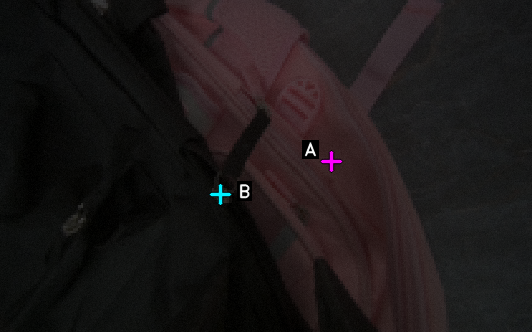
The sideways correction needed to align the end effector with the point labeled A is 2 inches right.
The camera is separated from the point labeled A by 5 inches.
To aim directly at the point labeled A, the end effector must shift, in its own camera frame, up.
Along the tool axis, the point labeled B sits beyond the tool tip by 1 inch.
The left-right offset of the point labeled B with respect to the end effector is 1 inch left.
